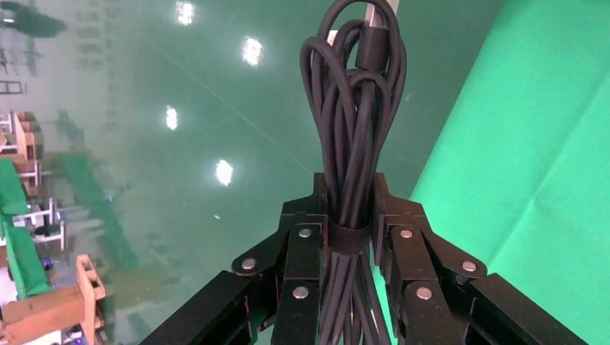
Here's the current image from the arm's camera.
> Which is nearest the camera out of the spot at pixel column 101, row 113 and the spot at pixel column 437, row 169?
The nearer one is the spot at pixel column 437, row 169.
> From this vantage point, how far off is the spot at pixel column 415, row 58? (Unit: cm)
Around 42.5 centimetres.
> Looking at this photo, what's the depth of the spot at pixel column 135, row 270? (Unit: cm)
I'd say 117.6 centimetres.
> Estimate depth: the spot at pixel column 186, row 329. (Unit: cm)
The camera is 8.7 centimetres from the spot at pixel column 186, row 329.
